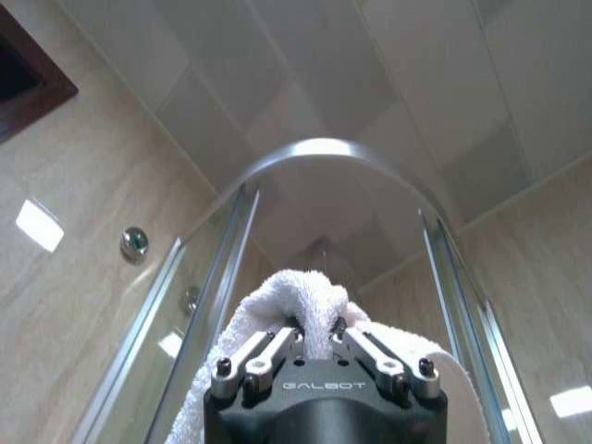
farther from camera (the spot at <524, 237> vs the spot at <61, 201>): the spot at <524, 237>
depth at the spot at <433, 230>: 37 inches
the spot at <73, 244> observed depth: 35 inches
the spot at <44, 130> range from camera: 38 inches
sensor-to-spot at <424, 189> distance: 37 inches
